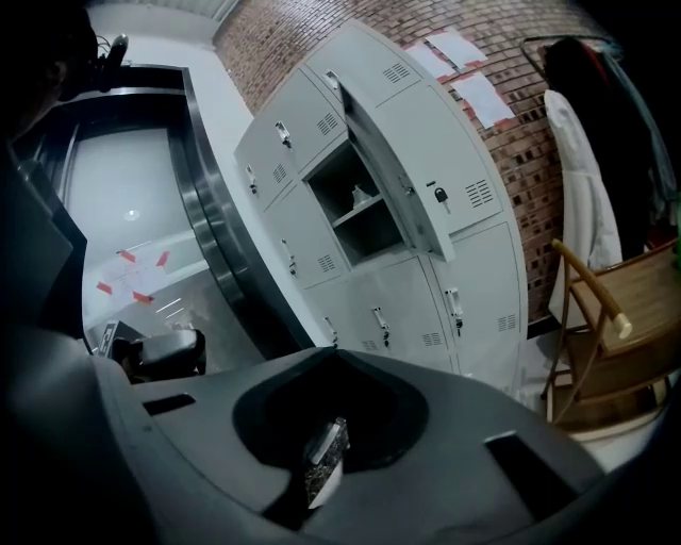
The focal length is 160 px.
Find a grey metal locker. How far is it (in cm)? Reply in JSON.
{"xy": [309, 248], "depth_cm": 71.0}
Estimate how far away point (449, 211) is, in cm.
40.2
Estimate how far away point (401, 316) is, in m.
0.612
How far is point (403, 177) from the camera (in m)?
0.259
